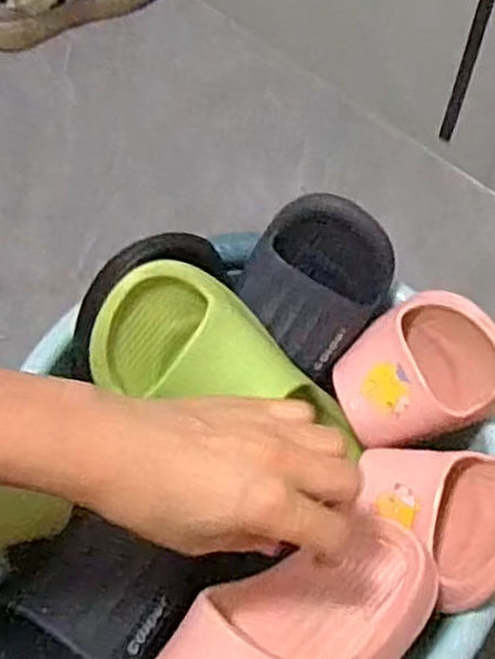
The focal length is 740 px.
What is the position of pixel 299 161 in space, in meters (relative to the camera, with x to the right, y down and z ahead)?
(0.062, -0.195, 0.845)

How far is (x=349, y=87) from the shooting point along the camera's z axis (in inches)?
33.17

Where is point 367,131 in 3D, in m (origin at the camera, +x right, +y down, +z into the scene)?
(0.142, -0.232, 0.846)

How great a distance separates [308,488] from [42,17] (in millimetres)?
772

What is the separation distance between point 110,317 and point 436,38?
49.3cm

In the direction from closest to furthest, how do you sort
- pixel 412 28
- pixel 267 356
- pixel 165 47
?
pixel 267 356
pixel 412 28
pixel 165 47

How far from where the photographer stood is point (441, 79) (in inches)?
30.88

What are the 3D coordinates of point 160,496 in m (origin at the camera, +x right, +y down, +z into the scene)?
(-0.037, 0.072, 0.336)

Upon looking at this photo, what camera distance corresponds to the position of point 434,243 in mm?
810

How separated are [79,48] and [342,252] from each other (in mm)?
555

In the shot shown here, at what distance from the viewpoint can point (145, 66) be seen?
35.97 inches

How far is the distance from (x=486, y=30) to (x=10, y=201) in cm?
52.9

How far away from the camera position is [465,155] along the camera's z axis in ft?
2.683

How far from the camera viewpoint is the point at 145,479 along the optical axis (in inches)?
13.16

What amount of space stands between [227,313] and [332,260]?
0.349 ft

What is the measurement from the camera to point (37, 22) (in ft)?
3.001

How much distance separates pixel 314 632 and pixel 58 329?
293mm

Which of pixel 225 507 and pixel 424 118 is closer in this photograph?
pixel 225 507

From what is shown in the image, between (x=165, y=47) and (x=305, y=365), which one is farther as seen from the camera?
(x=165, y=47)

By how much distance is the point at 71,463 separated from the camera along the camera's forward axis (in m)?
0.324

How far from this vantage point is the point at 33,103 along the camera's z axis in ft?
2.964

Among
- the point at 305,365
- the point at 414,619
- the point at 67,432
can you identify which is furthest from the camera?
the point at 305,365

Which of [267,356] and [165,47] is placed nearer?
[267,356]
